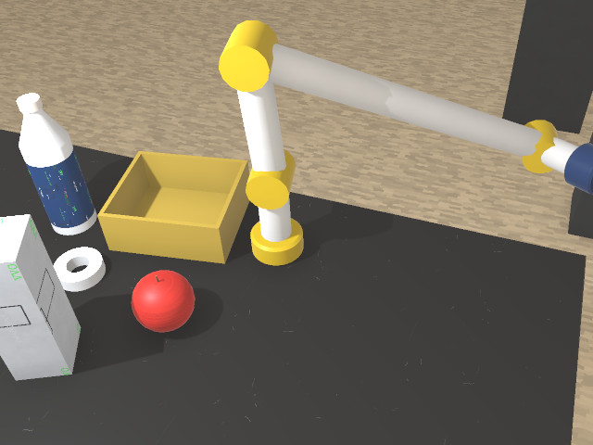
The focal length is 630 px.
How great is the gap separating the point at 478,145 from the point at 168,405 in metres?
2.014

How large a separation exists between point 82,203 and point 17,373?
27.7 cm

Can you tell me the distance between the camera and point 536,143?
0.931 metres

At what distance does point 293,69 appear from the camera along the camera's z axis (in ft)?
2.352

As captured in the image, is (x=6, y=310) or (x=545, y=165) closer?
(x=6, y=310)

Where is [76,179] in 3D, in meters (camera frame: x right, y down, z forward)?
(-0.319, -0.062, 0.913)

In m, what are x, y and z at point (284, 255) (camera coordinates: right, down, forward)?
(-0.016, 0.046, 0.875)

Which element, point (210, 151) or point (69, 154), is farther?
point (210, 151)

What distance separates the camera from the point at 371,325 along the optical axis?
0.806m

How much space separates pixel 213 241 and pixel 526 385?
17.27 inches

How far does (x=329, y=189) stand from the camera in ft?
7.609

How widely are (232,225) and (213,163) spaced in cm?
11.7

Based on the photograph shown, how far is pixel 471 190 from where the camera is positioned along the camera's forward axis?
227.8 cm

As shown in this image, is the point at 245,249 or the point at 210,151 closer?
the point at 245,249

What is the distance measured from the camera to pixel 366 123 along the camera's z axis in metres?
2.623

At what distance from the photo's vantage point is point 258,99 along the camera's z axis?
2.376ft

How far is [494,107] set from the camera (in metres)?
2.670
